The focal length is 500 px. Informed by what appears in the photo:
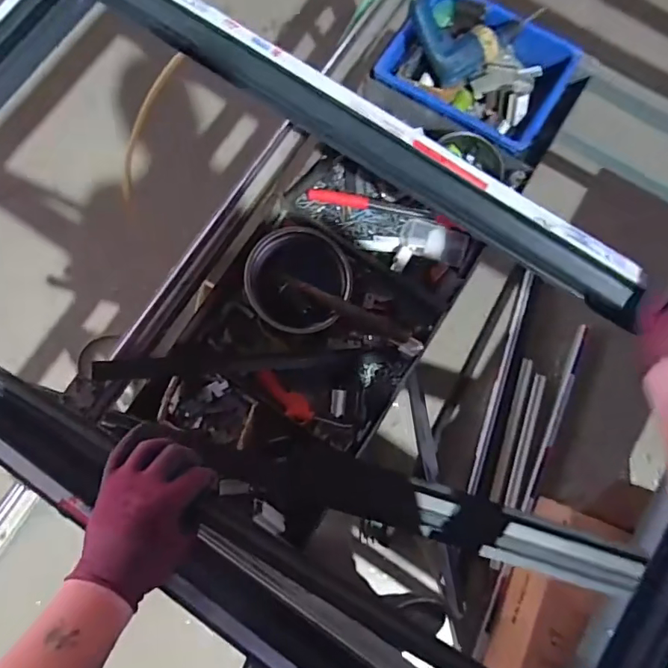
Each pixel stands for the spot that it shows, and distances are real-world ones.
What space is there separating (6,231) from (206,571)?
1640mm

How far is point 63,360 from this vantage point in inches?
59.26

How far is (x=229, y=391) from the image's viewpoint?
94.5cm

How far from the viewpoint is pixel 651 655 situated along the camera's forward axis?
0.575 metres

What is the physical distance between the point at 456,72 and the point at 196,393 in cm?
87.2

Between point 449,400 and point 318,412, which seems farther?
point 449,400

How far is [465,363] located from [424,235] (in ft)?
2.099

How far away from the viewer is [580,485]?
1.527 meters

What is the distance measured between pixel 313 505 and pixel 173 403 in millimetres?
322

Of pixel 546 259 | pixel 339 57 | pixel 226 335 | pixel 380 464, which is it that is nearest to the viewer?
pixel 546 259

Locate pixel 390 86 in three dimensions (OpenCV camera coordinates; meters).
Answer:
(0.120, -0.532, 1.067)

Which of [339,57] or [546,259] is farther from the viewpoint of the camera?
[339,57]

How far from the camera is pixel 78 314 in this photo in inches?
62.81

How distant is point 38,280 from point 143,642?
122.9 cm

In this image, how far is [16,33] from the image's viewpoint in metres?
0.683

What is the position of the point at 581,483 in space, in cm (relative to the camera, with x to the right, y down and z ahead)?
(72.9, 44.2, 152.5)

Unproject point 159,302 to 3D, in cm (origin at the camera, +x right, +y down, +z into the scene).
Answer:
(-28.9, -5.2, 81.3)

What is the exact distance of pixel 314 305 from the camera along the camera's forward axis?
3.261 ft

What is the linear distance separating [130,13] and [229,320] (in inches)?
22.04

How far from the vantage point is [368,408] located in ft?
3.307

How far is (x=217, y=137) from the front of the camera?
1.675 m

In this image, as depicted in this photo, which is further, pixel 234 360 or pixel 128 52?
pixel 128 52

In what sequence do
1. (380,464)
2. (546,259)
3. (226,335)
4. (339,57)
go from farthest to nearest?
(380,464) > (226,335) > (339,57) > (546,259)
